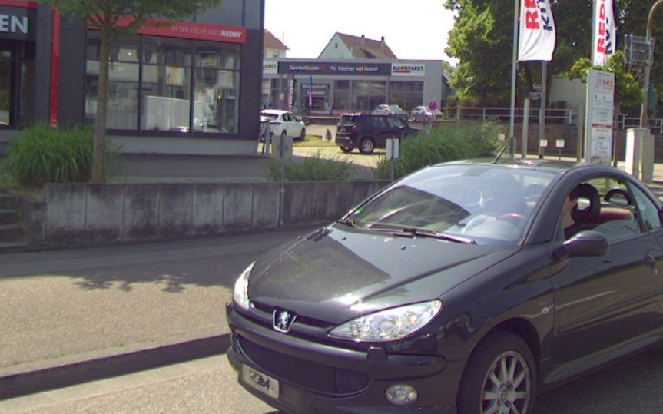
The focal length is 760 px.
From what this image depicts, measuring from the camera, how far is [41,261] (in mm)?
7921

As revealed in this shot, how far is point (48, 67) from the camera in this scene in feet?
59.8

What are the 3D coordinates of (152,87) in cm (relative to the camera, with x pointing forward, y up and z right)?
(2467, 378, -590)

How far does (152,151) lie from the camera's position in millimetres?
21018

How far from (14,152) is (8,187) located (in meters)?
0.48

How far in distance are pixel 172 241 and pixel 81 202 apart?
126cm

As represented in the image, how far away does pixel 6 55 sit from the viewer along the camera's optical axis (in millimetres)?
20408

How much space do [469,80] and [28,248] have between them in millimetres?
56077

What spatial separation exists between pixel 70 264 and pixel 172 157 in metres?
13.1

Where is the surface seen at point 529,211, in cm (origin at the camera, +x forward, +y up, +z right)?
(472, -2, 121)

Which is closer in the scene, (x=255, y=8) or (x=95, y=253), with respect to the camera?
(x=95, y=253)

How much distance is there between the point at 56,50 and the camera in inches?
764

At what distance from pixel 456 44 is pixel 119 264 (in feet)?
146

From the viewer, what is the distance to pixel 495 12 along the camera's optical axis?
4801 cm

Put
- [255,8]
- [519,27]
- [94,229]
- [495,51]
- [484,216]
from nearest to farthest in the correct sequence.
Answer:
[484,216]
[94,229]
[519,27]
[255,8]
[495,51]

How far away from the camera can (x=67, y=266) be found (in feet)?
25.3

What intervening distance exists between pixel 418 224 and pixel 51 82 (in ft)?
56.0

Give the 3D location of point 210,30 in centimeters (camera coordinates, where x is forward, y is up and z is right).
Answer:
(2125, 483, -346)

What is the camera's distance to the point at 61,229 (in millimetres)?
8918

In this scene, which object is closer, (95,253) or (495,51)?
(95,253)

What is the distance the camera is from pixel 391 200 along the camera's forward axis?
5283mm

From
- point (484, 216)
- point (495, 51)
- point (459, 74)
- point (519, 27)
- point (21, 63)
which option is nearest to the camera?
point (484, 216)

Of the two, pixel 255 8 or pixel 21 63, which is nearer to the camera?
pixel 255 8
